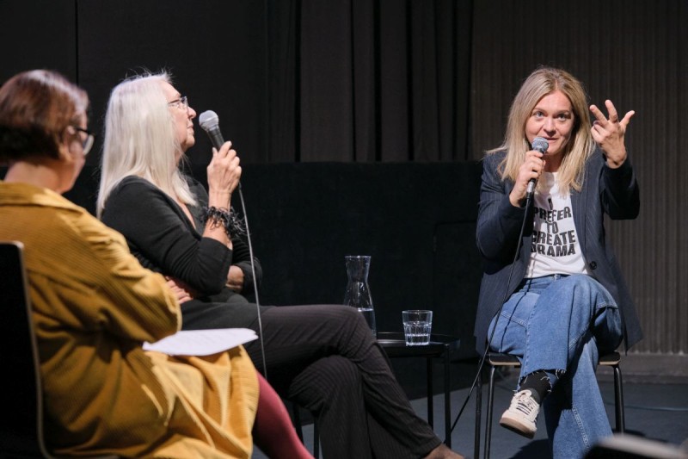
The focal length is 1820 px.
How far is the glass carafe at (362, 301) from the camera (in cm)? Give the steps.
Edges: (368, 255), (374, 336)
True span ≈ 24.8 cm
Span in pixels = √((374 − 368)² + (336 − 255)²) = 81 px
Depth = focal length × true span / span in pixels = 1820 × 24.8 / 81 = 557.2 cm
